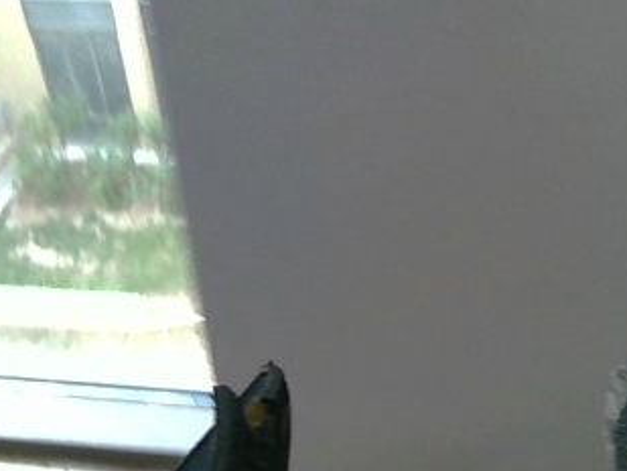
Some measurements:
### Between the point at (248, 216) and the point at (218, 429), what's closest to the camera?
point at (218, 429)

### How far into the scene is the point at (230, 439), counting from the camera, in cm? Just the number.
8.2

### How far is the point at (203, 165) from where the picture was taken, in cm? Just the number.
30.2

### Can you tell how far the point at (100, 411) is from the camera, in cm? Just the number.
113.4

